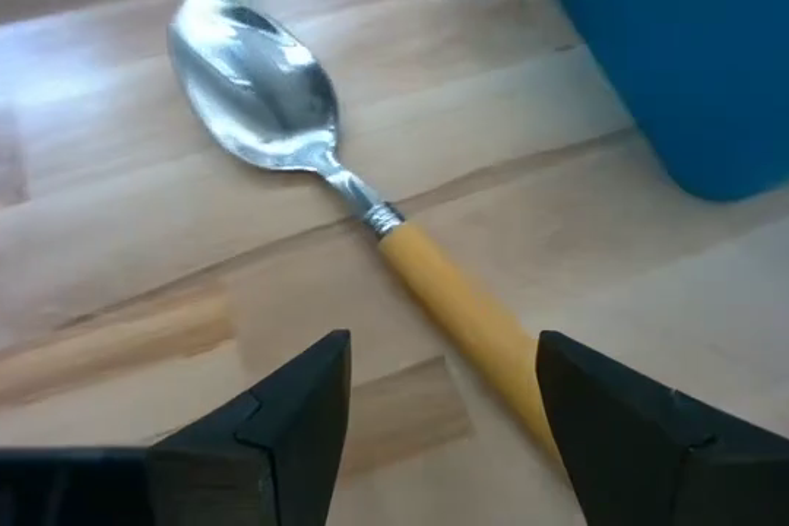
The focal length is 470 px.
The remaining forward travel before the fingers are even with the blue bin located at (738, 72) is 4 cm.
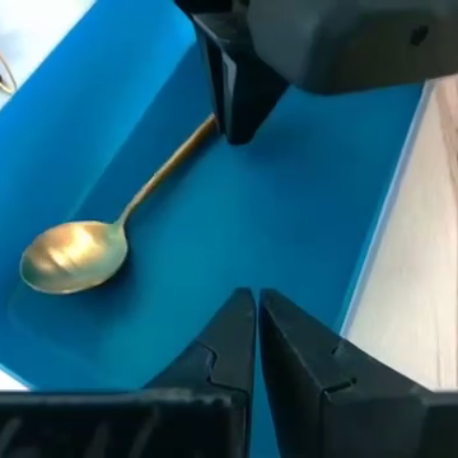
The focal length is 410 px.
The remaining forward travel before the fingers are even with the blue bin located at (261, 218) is 10 cm.
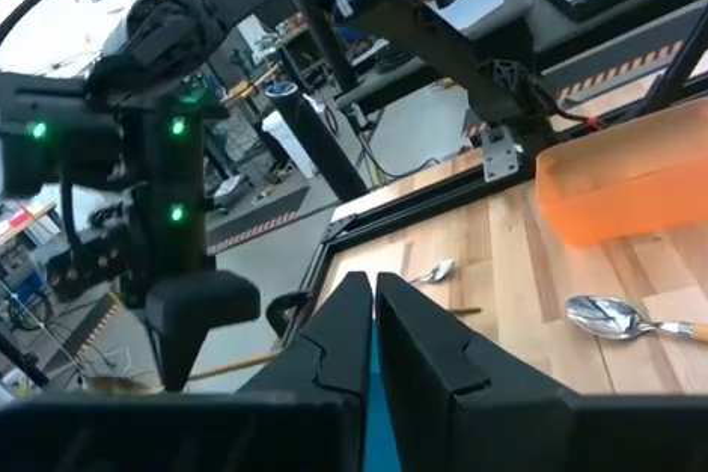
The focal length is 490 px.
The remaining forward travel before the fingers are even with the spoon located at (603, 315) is 27 cm.
